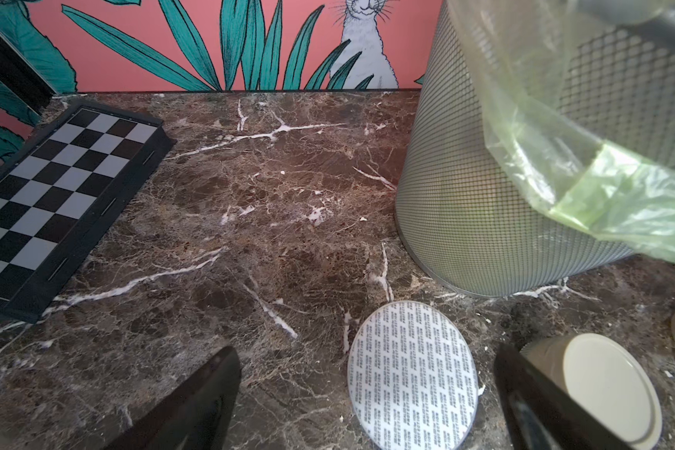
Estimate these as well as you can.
Give me the side offset to the white dotted lid at pixel (x=412, y=376), measured from the fingertips. (Unit: mm) Digits only. Count left as positive.
Answer: -31
Give me the side offset to the beige lid at pixel (x=608, y=383), measured from the fingertips. (Unit: mm) Digits only. Positive means left.
Answer: -202
